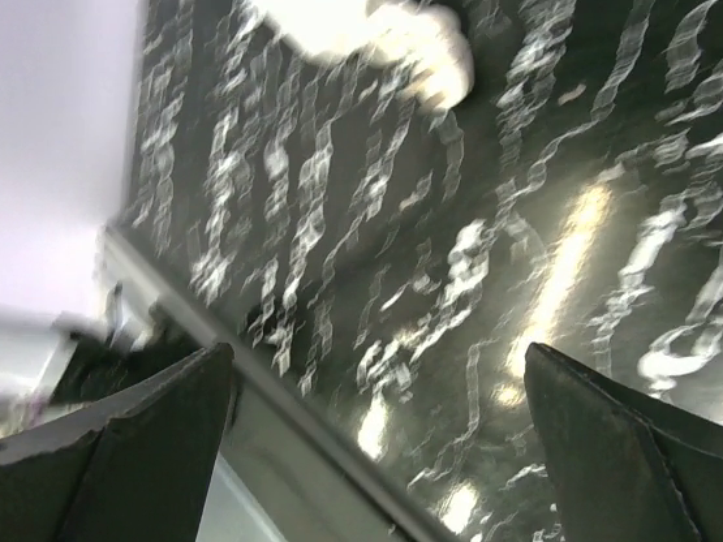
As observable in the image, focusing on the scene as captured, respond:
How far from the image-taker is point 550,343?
0.291 m

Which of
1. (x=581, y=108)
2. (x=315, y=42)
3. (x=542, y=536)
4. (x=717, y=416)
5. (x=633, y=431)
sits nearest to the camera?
(x=633, y=431)

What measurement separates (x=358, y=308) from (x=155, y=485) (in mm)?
303

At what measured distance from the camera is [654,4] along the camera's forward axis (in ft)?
0.797

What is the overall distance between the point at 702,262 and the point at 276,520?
440 mm

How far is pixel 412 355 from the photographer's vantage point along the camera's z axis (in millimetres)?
365

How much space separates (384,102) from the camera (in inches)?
14.45

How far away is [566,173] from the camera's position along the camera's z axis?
0.278 meters

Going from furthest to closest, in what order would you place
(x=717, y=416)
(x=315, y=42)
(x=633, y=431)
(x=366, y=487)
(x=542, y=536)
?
(x=366, y=487)
(x=315, y=42)
(x=542, y=536)
(x=717, y=416)
(x=633, y=431)

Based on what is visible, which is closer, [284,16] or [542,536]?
[542,536]

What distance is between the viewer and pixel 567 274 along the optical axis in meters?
0.281

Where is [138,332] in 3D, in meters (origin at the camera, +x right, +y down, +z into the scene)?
(-0.290, 0.081, 0.673)

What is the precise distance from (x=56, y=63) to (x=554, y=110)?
0.636 m

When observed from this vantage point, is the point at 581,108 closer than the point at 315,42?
Yes

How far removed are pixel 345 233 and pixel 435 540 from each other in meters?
0.239

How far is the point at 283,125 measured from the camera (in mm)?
450

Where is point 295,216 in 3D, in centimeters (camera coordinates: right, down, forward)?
(-5.7, -4.7, 44.8)

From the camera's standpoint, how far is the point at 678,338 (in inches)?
9.57

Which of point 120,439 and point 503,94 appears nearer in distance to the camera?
point 120,439

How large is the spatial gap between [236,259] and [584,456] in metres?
0.452

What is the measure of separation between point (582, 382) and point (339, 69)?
34.6 centimetres

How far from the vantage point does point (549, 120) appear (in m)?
0.283

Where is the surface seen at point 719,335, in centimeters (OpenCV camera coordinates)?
(16.9, 3.0, 23.1)
